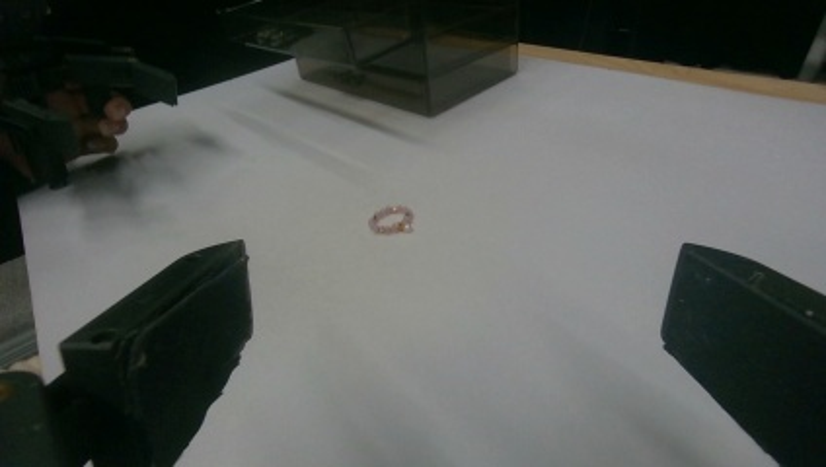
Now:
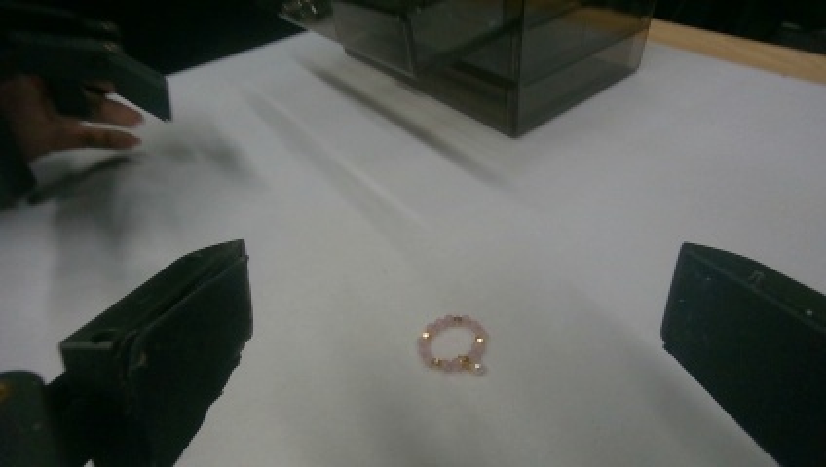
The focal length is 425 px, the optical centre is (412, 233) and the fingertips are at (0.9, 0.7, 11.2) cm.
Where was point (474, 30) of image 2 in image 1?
[393, 41]
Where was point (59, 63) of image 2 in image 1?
[97, 70]
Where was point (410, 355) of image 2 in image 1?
[365, 230]
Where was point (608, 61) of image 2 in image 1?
[493, 66]
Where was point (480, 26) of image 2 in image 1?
[396, 39]
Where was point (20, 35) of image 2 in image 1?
[70, 52]
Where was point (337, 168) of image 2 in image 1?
[304, 146]
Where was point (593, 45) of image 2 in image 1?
[477, 54]
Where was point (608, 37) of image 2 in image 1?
[489, 48]
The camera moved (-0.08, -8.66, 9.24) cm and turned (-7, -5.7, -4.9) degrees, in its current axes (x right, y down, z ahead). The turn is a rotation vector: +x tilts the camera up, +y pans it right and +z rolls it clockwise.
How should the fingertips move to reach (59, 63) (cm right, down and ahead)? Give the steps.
In image 1: (97, 70)
Lens distortion: small
Corrected for the turn = (97, 70) rotated by (7, 5.7, 4.9) degrees = (159, -5)
Shift in x = 159 - 59 = 100 px
Pixels from centre = 159 - 412 = -253 px
Depth = (focal length * move right - pixels from centre * move ahead) / shift = (425 * (-0.08) - (-253) * 9.24) / 100 = (-34 - (-2337.72)) / 100 = 2303.72 / 100 = 23.0 cm
Right of the camera: about -19.3 cm
Down from the camera: about -9.3 cm
Offset = (right, down, depth) - fingertips = (-19.3, -9.3, 23.0) - (0.9, 0.7, 11.2) = (-20.2, -10.0, 11.8) cm
Between the fingers? no
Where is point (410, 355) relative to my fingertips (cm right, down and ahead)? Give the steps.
In image 1: (365, 230)
Lens distortion: small
Corrected for the turn = (365, 230) rotated by (7, 5.7, 4.9) degrees = (410, 176)
Shift in y = 176 - 355 = -179 px
Pixels from centre = 176 - 233 = -57 px
Depth = (focal length * move down - pixels from centre * move ahead) / shift = (425 * (-8.66) - (-57) * 9.24) / (-179) = (-3680.5 - (-526.68)) / (-179) = -3153.82 / (-179) = 17.6 cm
Right of the camera = (x - centre x) * depth / focal length = (410 - 412) * 17.6 / 425 = -0.1 cm
Down from the camera = (y - centre y) * depth / focal length = (355 - 233) * 17.6 / 425 = 5.1 cm
Offset = (right, down, depth) - fingertips = (-0.1, 5.1, 17.6) - (0.9, 0.7, 11.2) = (-1.0, 4.4, 6.4) cm
Between the fingers? no
